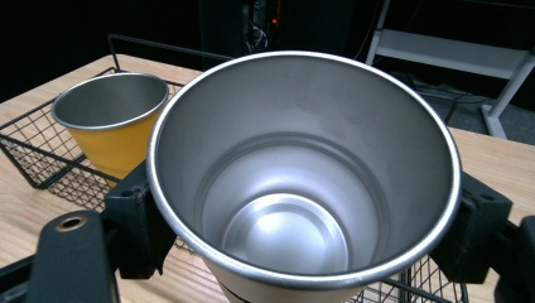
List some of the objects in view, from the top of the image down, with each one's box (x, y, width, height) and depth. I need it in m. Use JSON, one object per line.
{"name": "white metal desk frame", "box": [366, 0, 169, 139], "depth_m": 1.387}
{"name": "black wire basket", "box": [0, 44, 468, 259], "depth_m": 0.215}
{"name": "yellow metal cup", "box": [52, 73, 117, 106], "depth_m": 0.260}

